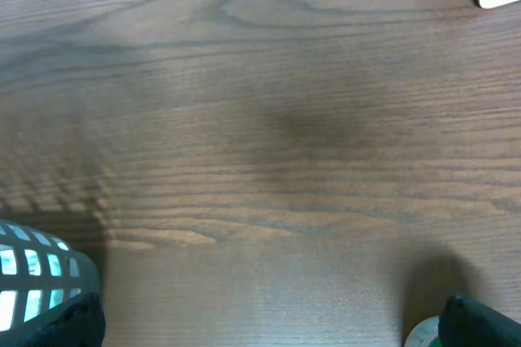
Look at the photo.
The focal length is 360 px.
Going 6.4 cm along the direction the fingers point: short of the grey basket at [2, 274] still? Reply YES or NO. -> YES
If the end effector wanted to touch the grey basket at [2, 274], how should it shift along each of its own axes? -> Move the gripper 16.1 cm to the left, 6.9 cm down and 9.7 cm forward.
